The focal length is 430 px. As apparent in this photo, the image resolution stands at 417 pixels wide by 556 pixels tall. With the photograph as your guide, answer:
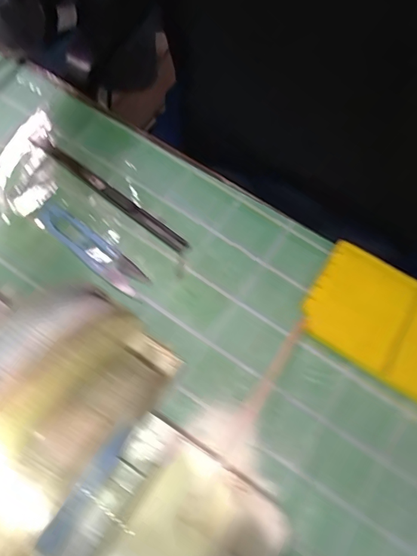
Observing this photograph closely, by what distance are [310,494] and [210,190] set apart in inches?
9.38

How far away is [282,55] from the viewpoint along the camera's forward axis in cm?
44.5

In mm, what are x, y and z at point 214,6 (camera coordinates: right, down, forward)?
(6, -271, 427)

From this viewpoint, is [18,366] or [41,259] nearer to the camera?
[18,366]

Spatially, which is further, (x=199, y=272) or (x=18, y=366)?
(x=199, y=272)

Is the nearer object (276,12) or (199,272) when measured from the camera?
(199,272)

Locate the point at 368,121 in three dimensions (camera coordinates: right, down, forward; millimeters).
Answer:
(163, -160, 436)

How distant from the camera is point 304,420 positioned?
0.969 feet

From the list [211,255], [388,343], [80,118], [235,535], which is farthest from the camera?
[80,118]

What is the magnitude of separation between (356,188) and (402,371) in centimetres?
20.8

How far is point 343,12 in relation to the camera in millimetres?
429

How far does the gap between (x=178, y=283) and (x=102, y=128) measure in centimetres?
15.9

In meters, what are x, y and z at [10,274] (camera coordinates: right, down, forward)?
(-0.152, -0.003, 0.327)

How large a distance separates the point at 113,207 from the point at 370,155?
0.266 meters

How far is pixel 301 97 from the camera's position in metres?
0.450

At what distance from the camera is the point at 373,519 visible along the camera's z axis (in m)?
0.283

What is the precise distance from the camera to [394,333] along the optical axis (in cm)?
31.3

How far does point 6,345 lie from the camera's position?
0.356ft

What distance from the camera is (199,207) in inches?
13.97

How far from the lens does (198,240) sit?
0.345 meters

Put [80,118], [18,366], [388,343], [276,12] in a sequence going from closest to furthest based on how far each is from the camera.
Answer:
[18,366] → [388,343] → [80,118] → [276,12]

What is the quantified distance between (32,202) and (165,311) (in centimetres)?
14.5

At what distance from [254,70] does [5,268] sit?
31.5 centimetres
